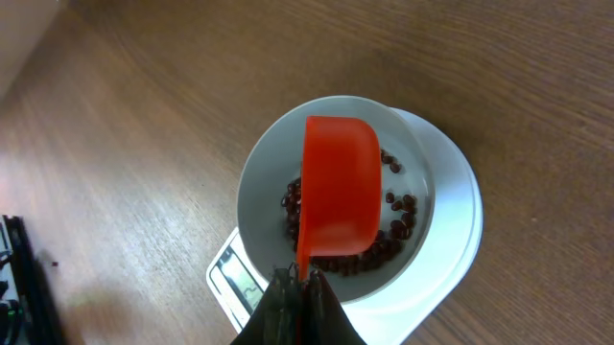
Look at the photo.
what's the real distance point column 226, row 285 to point column 268, row 74
approx. 22.0 cm

what's the real distance point column 585, row 34 to point column 480, row 235
approx. 16.0 cm

what's the real distance point column 465, row 310 to point column 469, row 110
approx. 14.3 cm

Need depth of point column 268, row 74 from the camera.
approx. 34.2 cm

Range to point column 585, row 34?
approx. 21.4 cm

